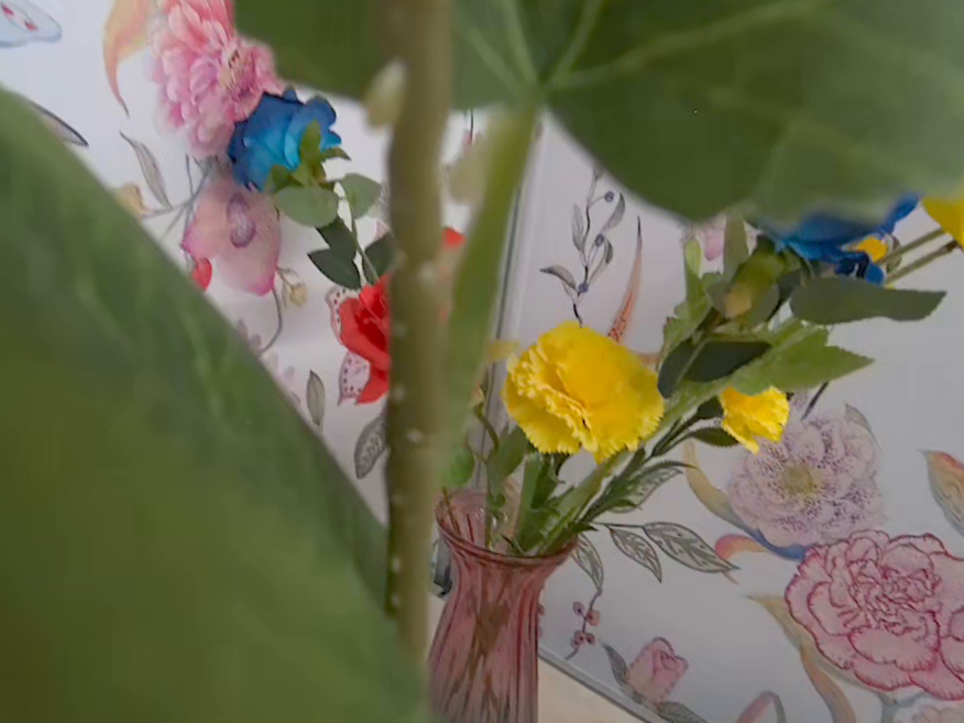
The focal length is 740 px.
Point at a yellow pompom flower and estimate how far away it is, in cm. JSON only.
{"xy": [580, 389], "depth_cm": 35.8}
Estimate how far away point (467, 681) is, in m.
0.52
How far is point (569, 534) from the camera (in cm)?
48.4
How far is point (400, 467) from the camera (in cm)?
9.7
